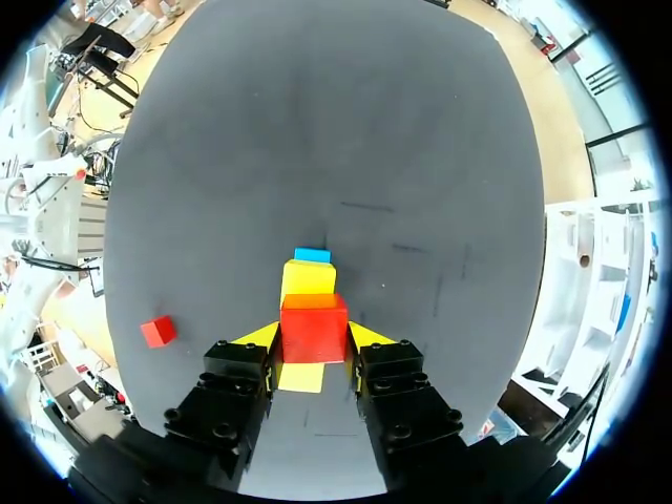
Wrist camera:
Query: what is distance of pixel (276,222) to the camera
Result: 8.5 in.
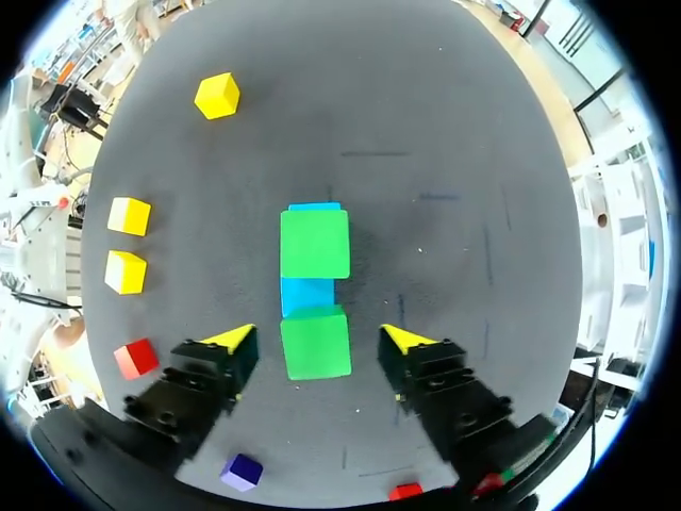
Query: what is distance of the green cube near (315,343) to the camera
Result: 3.7 in.
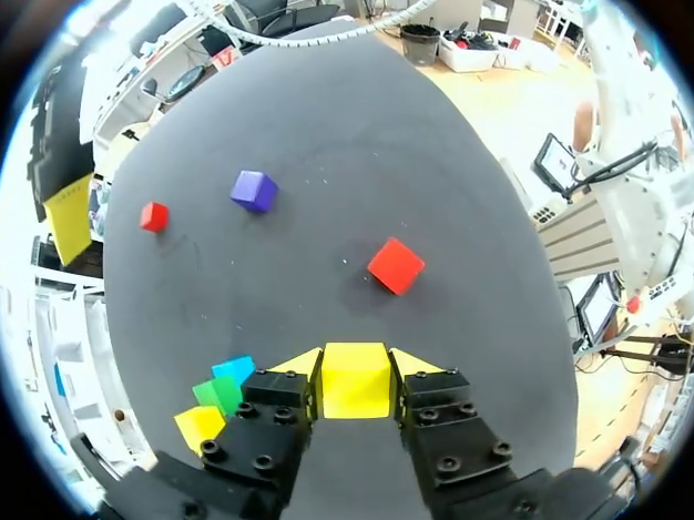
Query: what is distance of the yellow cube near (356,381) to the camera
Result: 3.6 in.
